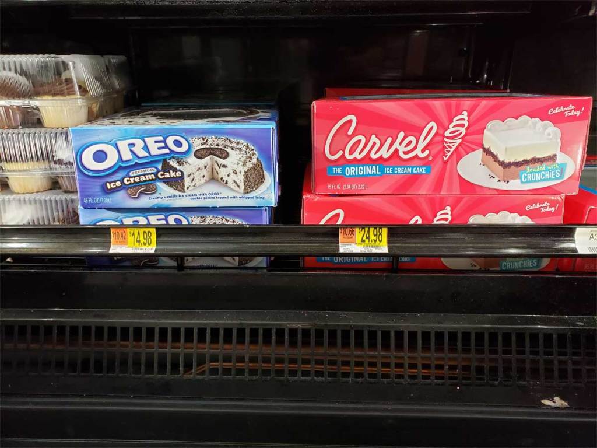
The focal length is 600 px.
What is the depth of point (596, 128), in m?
0.881
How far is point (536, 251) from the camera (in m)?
0.649
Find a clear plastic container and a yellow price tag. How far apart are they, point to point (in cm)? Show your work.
Clear plastic container: at (119, 80), depth: about 85.0 cm
Yellow price tag: at (133, 241), depth: about 67.4 cm
Offset across the image: about 23.3 cm
Depth offset = 85.0 - 67.4 = 17.6 cm
Total distance = sqrt(offset across the image^2 + depth offset^2) = sqrt(23.3^2 + 17.6^2) = 29.2 cm
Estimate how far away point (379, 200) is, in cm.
68.9
